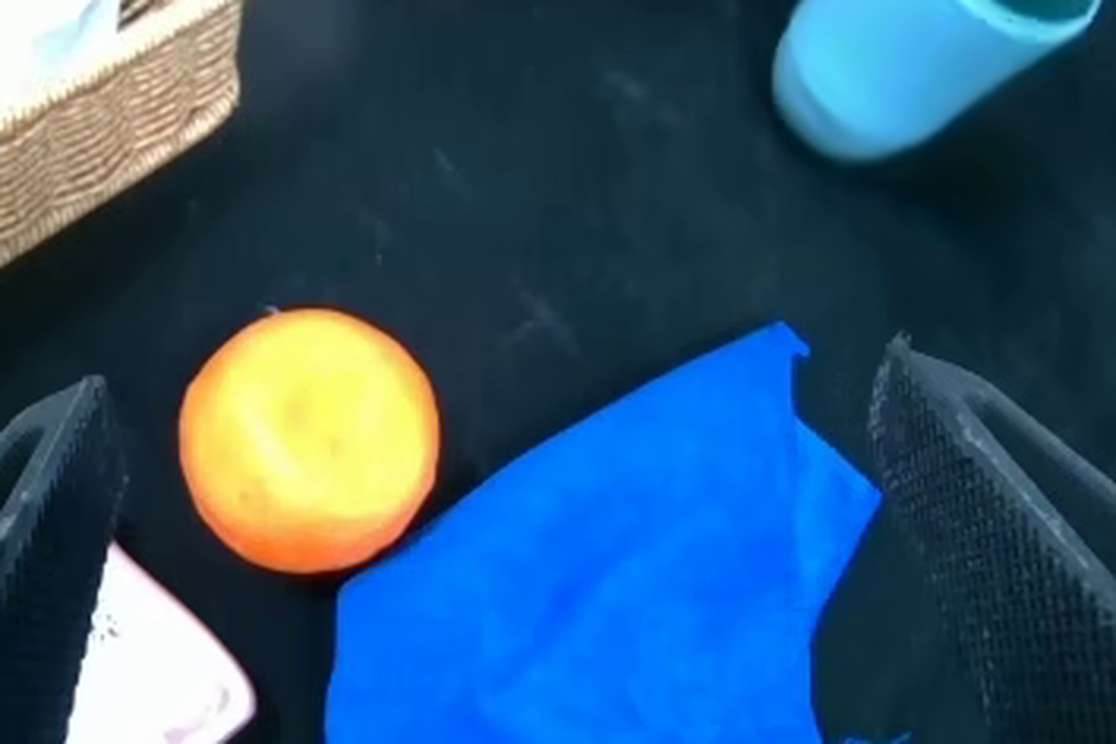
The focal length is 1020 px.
(1) What's the minimum gripper opening that fits around the orange fruit at pixel (310, 414), in millimetres? Just the number.
Solution: 70
